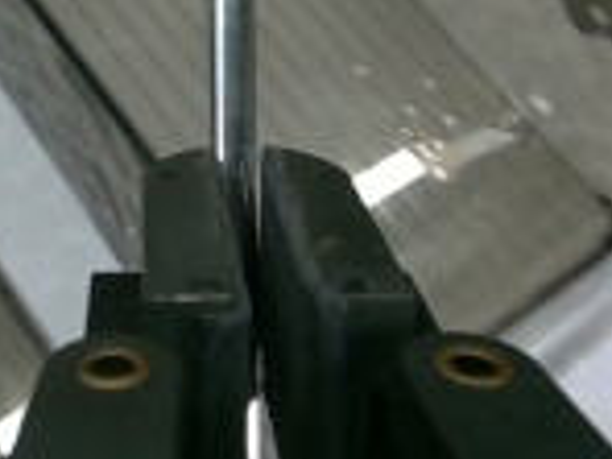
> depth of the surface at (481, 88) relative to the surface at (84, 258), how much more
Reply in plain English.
Approximately 5.8 centimetres.
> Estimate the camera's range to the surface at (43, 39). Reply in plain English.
Estimated at 22.2 centimetres.
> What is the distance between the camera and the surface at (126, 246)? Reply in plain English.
I'd say 25.9 centimetres.
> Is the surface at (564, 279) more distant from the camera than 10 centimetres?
Yes
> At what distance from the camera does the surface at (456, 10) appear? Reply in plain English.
Close to 32.8 centimetres.
